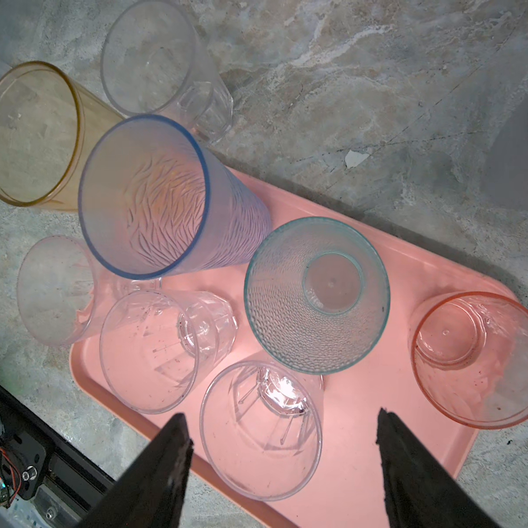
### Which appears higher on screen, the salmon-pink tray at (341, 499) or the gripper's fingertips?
the gripper's fingertips

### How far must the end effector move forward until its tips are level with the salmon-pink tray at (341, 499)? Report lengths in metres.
0.087 metres

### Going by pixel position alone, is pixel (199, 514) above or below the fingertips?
below

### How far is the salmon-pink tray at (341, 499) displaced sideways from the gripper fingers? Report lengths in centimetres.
right 5.6 centimetres

